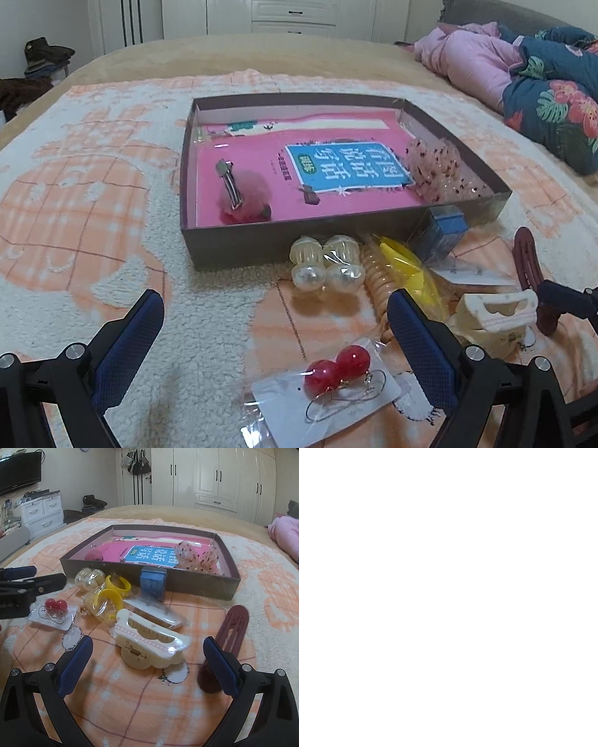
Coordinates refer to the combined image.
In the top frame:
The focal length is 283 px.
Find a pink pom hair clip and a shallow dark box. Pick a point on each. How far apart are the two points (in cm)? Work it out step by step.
Pink pom hair clip: pixel (239, 196), depth ≈ 19.7 cm
Shallow dark box: pixel (228, 246), depth ≈ 16.9 cm
Offset across the image ≈ 3.3 cm
Depth offset = 19.7 − 16.9 = 2.8 cm
Straight-line distance = √(offset across the image² + depth offset²) = √(3.3² + 2.8²) = 4.3 cm
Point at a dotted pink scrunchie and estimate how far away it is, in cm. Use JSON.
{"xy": [439, 167], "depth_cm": 23.3}
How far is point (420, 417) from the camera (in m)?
0.10
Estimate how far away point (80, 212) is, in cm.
20.7
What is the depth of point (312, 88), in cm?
45.1
